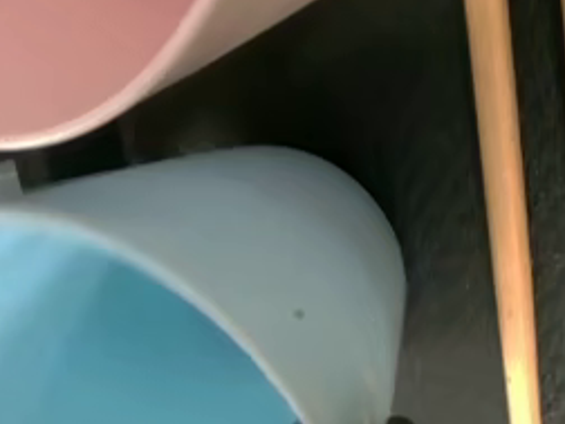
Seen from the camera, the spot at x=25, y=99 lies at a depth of three inches.
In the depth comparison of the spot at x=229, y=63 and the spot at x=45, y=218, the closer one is the spot at x=45, y=218.
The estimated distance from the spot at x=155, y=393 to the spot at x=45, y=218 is three inches.
